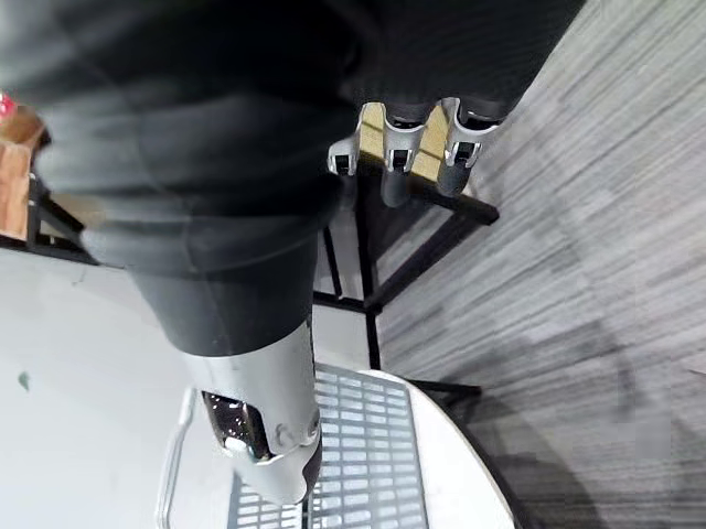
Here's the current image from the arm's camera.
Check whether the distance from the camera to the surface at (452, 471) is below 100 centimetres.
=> yes
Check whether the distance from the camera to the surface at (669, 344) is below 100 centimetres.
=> yes
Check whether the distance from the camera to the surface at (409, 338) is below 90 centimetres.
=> no
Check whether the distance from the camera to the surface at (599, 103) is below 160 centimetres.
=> yes
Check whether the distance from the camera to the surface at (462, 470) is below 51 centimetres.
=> yes
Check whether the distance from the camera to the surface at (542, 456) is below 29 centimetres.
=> no
